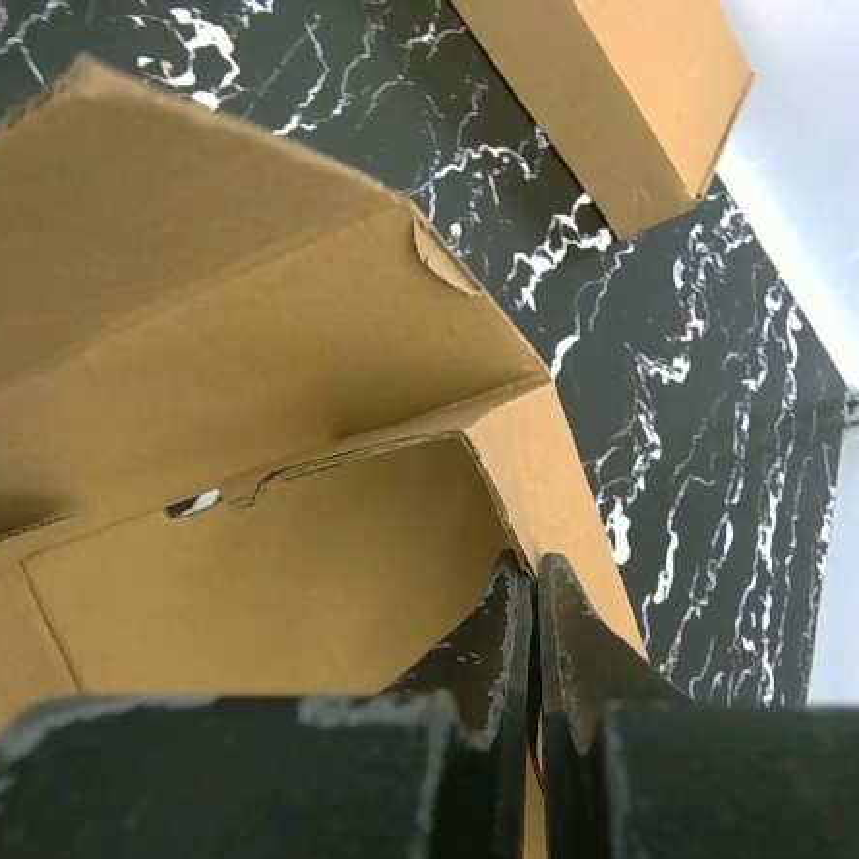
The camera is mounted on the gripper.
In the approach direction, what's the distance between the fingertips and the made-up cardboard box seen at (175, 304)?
Approximately 55 mm.
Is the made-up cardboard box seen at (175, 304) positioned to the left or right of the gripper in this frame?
Going by the photo, left.
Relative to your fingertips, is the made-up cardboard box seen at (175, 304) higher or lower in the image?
In the image, the made-up cardboard box seen at (175, 304) appears higher than the fingertips.
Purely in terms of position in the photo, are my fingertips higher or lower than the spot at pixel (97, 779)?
The fingertips are higher in the photo.
